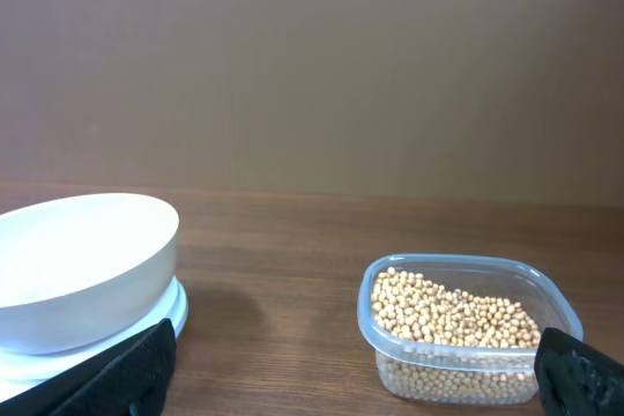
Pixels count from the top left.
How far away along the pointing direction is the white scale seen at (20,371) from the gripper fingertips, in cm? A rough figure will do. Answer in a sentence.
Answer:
Looking down the gripper's axis, the fingertips are behind the white scale seen at (20,371) by 12 cm.
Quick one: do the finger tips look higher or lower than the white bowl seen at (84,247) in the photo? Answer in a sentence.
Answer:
The finger tips are lower in the photo.
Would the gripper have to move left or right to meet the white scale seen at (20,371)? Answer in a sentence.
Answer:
To grasp the white scale seen at (20,371), the jaws have to slide left.
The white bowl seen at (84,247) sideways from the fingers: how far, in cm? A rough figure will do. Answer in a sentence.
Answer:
The side offset from the fingertips to the white bowl seen at (84,247) works out to 27 cm to the left.
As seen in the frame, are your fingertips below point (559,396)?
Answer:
No.
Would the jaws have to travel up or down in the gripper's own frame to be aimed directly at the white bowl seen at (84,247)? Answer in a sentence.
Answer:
In gripper coordinates, pointing straight at the white bowl seen at (84,247) requires the gripper to move down.
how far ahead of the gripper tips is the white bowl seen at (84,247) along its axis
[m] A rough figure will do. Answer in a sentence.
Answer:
Only counting the approach direction, the white bowl seen at (84,247) is forward of the fingertip plane by 0.24 m.
